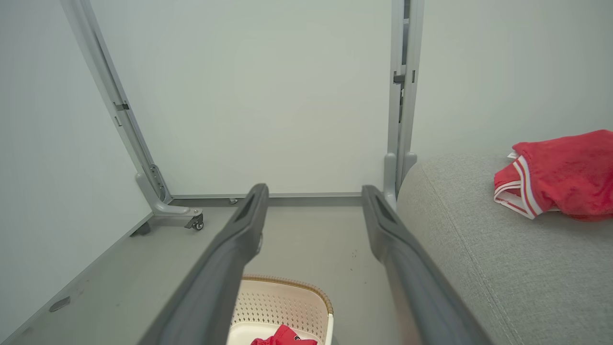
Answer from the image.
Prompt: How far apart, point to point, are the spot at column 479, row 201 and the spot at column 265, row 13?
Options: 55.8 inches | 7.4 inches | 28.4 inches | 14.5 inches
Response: 28.4 inches

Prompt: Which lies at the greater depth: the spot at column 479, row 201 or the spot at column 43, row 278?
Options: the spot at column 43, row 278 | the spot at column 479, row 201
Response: the spot at column 43, row 278

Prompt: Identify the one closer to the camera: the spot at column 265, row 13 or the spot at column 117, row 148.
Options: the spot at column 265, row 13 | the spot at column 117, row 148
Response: the spot at column 265, row 13

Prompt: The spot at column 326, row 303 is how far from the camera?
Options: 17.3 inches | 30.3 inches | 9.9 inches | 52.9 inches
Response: 17.3 inches

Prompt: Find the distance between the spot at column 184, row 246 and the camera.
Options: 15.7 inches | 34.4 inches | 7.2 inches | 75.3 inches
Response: 34.4 inches

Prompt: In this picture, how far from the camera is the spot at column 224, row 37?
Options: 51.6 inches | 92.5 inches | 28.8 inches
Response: 28.8 inches

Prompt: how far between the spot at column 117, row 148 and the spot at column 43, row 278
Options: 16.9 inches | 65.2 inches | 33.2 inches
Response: 16.9 inches

